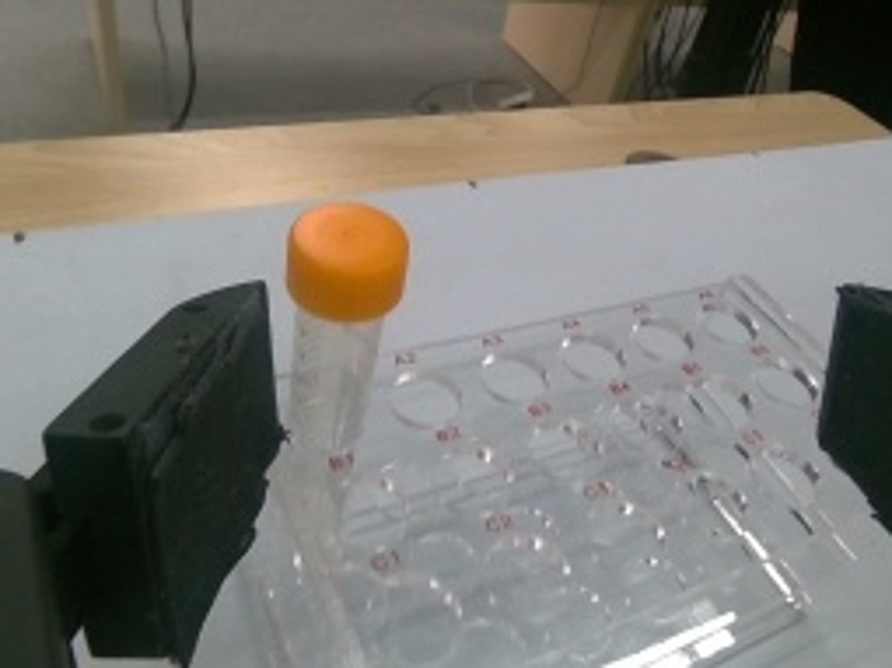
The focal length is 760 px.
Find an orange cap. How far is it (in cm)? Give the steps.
Location: (344, 239)
Endpoints: (288, 262), (407, 262)
Size in pixels = 407 − 288 = 119 px
True size ≈ 2.0 cm
Distance from the camera = focal length × true size ÷ size in pixels = 760 × 2.0 ÷ 119 = 12.8 cm
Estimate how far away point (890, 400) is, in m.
0.090
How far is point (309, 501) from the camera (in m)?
0.148
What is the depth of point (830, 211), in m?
0.433
